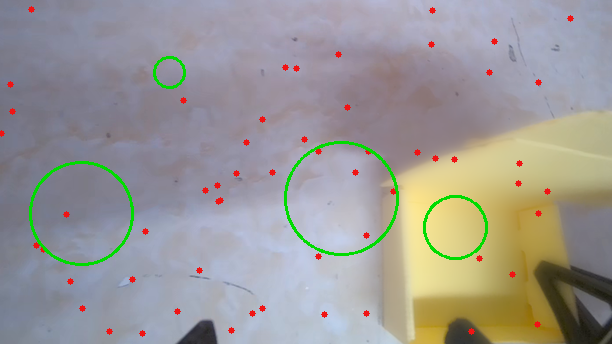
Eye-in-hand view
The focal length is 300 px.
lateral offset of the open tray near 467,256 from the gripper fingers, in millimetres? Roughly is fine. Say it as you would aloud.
Right: one hundred twenty-six millimetres.

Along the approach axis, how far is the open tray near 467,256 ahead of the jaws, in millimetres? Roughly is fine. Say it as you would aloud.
One hundred forty-nine millimetres.

